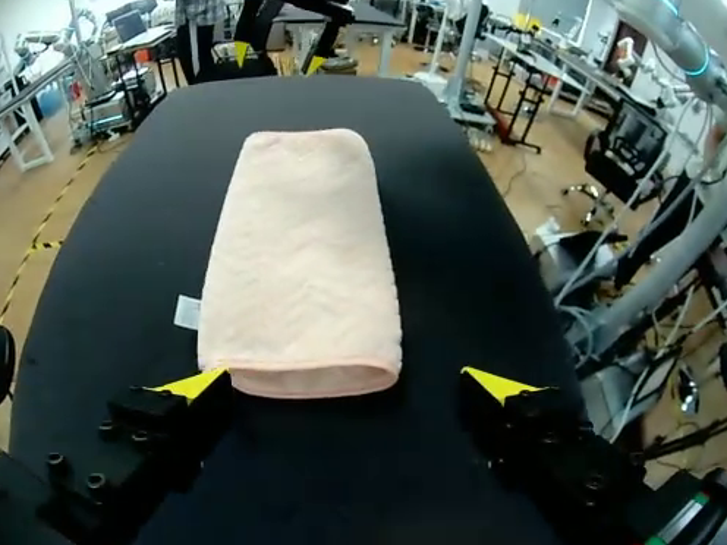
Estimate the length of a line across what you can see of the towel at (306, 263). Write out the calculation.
Physical size ≈ 17.5 cm
Opposite edges: (208, 263), (390, 263)
Size in the image = 390 - 208 = 182 px
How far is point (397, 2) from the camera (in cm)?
286.4
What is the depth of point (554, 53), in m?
2.468
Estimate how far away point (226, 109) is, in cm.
55.5
